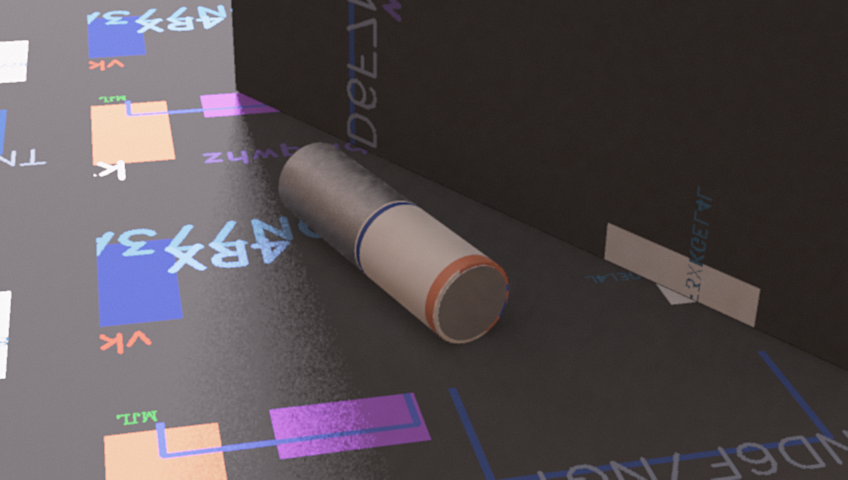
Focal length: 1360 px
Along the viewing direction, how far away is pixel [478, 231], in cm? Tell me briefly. Close to 31.4 centimetres.
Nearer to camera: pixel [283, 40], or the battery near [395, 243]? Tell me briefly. The battery near [395, 243], it seems.
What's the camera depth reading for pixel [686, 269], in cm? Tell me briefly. 28.6 centimetres or so.
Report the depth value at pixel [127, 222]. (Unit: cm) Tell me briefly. Roughly 31.5 centimetres.
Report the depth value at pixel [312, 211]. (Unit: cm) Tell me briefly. Close to 29.9 centimetres.
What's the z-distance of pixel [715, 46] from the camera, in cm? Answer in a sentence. I'd say 26.2 centimetres.
